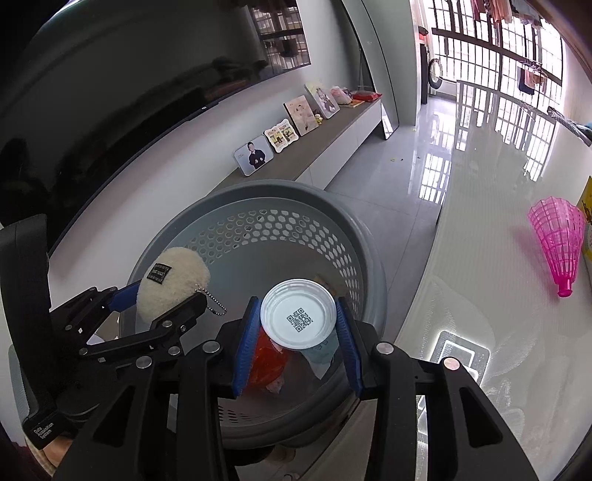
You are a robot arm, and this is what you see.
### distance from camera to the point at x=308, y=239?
275 mm

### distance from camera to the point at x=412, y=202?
1142 mm

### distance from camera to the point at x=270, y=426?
107 mm

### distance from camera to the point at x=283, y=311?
122 mm

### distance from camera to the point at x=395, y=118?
1684 mm

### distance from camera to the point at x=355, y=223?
182 mm

